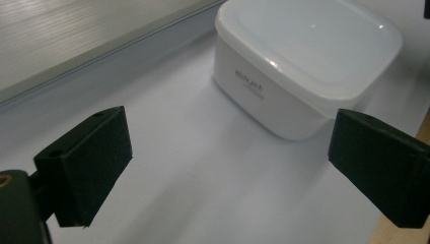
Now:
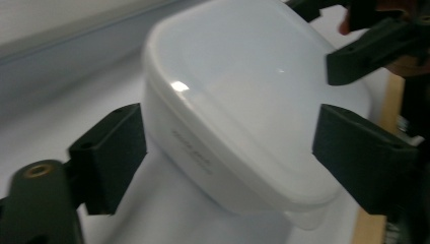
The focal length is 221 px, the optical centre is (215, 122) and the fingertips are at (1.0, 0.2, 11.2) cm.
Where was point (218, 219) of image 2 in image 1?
[273, 147]
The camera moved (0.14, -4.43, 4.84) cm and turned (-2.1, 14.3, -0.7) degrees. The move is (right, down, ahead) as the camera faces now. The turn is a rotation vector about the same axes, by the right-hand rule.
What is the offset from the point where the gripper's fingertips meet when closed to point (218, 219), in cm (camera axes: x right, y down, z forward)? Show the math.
Match in image 1: (273, 147)
Lens distortion: small
Corrected for the turn = (273, 147) rotated by (2.1, -14.3, 0.7) degrees = (216, 138)
Disparity in y = 138 - 219 = -81 px
Pixels from centre = 138 - 122 = 16 px
Depth = (focal length * move down - pixels from centre * move ahead) / disparity = (221 * (-4.43) - 16 * 4.84) / (-81) = (-979.03 - 77.44) / (-81) = -1056.47 / (-81) = 13.0 cm
Right of the camera = (x - centre x) * depth / focal length = (218 - 215) * 13.0 / 221 = 0.2 cm
Down from the camera = (y - centre y) * depth / focal length = (219 - 122) * 13.0 / 221 = 5.7 cm
Offset = (right, down, depth) - fingertips = (0.2, 5.7, 13.0) - (1.0, 0.2, 11.2) = (-0.8, 5.5, 1.8) cm
Would closing now pinch that exact spot? no
